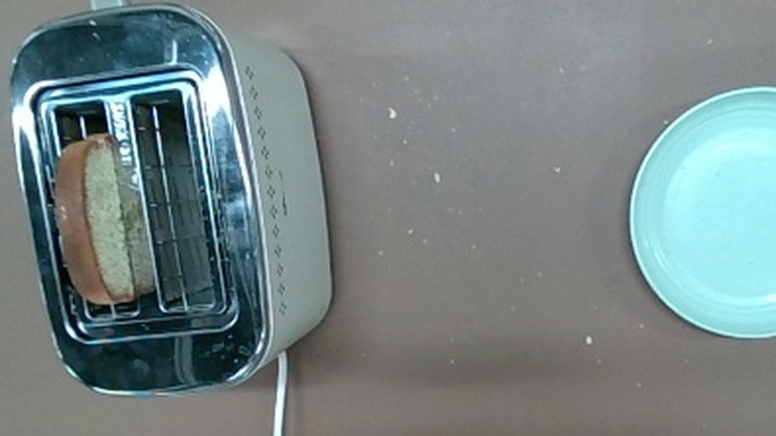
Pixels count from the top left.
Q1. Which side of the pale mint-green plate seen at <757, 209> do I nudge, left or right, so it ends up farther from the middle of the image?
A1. Left.

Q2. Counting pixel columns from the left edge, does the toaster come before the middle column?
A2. Yes.

